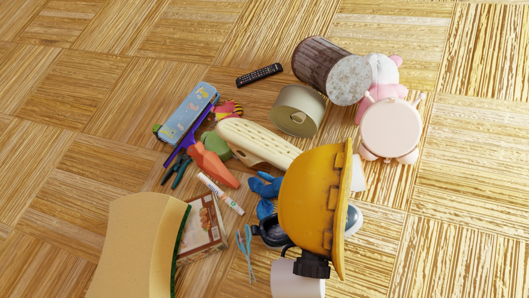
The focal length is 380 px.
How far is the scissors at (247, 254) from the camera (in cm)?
81.4
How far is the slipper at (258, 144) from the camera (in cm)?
94.5
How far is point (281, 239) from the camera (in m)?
0.767
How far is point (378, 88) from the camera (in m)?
0.909
